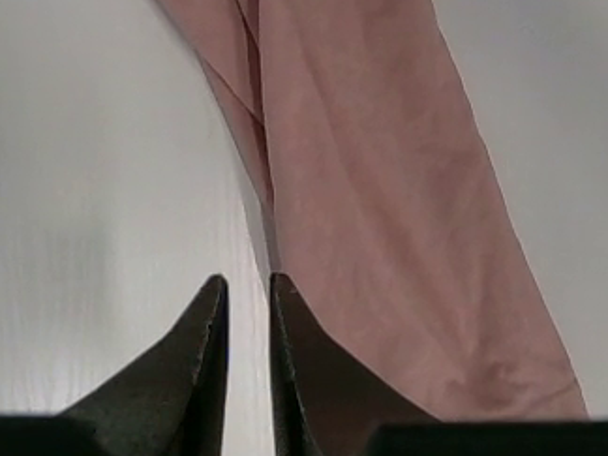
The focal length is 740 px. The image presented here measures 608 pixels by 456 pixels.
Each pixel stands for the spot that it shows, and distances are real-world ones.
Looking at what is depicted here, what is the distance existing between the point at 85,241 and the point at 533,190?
0.771 ft

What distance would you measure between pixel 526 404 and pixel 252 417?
0.143 metres

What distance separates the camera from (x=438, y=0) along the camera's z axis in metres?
0.374

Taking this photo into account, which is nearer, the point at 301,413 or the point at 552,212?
the point at 301,413

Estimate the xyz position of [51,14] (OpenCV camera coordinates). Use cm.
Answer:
(-10.7, -9.0, 29.9)

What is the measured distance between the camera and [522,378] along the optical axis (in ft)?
1.254

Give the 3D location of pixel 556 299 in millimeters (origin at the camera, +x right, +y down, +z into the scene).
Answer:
(135, 38, 404)

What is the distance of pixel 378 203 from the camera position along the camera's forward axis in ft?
1.149

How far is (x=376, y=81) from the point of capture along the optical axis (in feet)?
1.157

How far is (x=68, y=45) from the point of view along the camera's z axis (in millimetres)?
302

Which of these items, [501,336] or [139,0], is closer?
[139,0]

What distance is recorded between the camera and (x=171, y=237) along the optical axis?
0.321 meters

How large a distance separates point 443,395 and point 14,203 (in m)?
0.219

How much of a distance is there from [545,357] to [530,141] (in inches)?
4.45

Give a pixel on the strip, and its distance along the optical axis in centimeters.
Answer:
(370,244), 34.8 centimeters

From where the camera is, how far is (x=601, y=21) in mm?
417

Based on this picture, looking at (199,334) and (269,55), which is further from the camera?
(269,55)

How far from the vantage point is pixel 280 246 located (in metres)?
0.329
